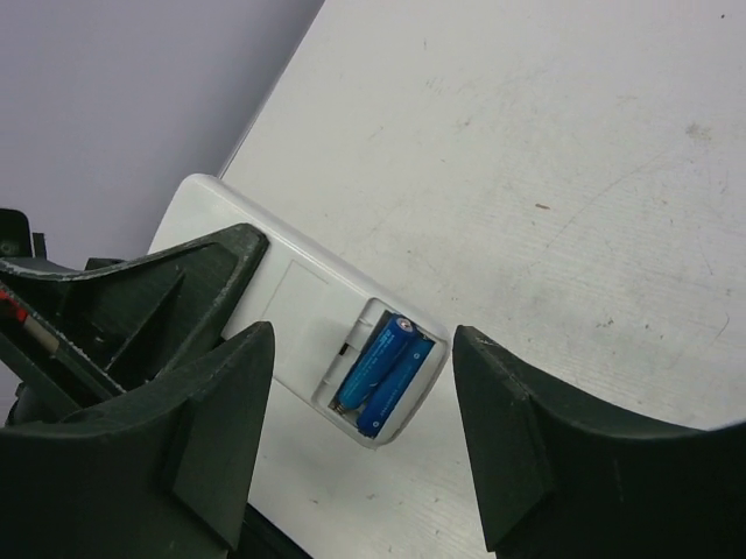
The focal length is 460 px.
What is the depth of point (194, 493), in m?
0.087
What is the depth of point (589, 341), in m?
0.338
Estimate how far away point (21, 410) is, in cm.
19.7
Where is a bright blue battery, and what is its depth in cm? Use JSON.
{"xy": [379, 407], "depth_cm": 16.5}
